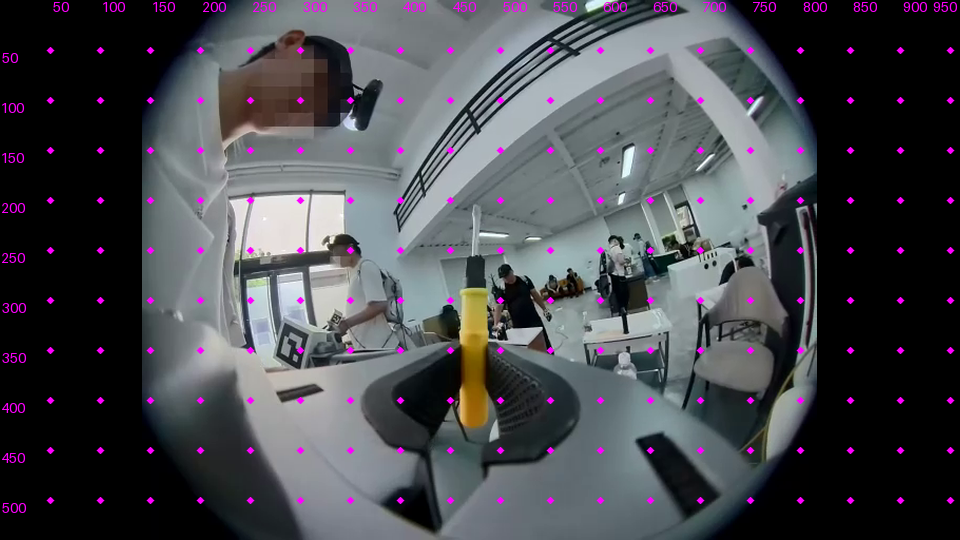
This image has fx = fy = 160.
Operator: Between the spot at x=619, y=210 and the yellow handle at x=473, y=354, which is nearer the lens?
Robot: The yellow handle at x=473, y=354
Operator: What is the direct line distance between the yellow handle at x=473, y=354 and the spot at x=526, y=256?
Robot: 6.4 metres
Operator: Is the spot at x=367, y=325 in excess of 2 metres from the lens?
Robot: No
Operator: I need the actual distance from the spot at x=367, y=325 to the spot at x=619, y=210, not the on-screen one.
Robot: 6.3 metres
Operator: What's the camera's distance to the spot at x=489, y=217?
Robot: 3.5 metres
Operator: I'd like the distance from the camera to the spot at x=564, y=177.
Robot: 2.6 metres
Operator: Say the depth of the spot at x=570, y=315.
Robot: 3.9 metres
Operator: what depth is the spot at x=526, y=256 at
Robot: 6.1 metres
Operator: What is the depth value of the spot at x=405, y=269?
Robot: 4.0 metres
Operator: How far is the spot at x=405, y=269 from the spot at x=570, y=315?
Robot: 4.6 metres
